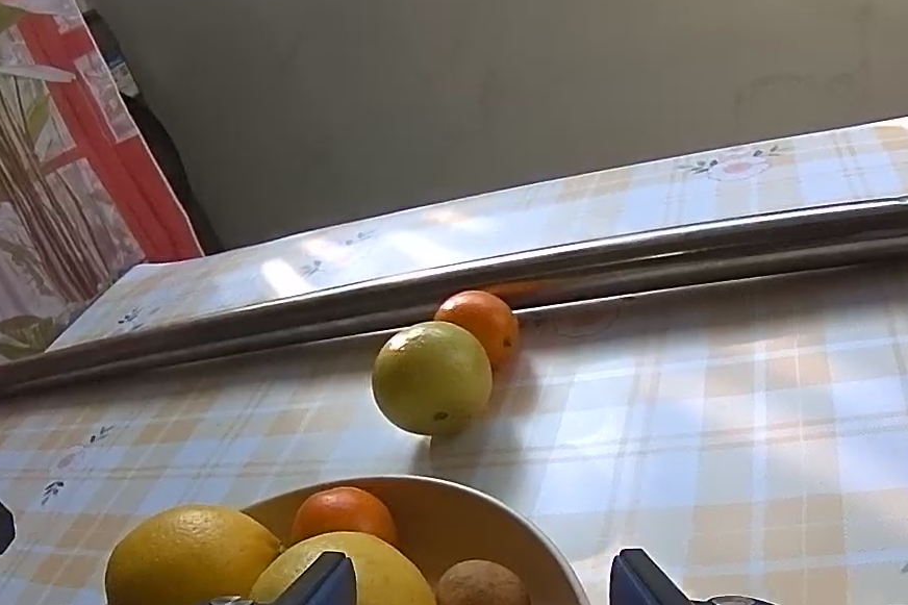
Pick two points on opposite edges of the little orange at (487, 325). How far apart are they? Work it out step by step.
Actual size ≈ 3.6 cm
Opposite edges: (452, 296), (513, 347)
Apparent size = sqrt((513 - 452)^2 + (347 - 296)^2) = 80 px
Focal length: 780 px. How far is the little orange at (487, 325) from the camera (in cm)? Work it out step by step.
Distance from the camera = focal length * actual size / apparent size = 780 * 3.6 / 80 = 35.1 cm
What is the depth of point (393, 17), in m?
1.42
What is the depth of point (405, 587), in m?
0.20
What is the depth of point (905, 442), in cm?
23.1
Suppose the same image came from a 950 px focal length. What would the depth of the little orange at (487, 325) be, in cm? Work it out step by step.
Distance from the camera = focal length * actual size / apparent size = 950 * 3.6 / 80 = 42.8 cm
